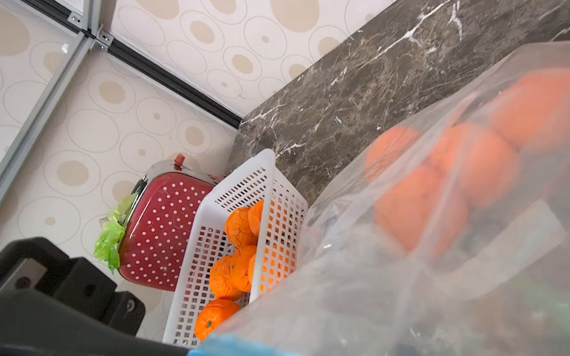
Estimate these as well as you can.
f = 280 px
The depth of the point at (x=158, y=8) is 28 inches.
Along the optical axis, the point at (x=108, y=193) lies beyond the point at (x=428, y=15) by 14 inches.
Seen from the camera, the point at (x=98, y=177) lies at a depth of 30 inches.
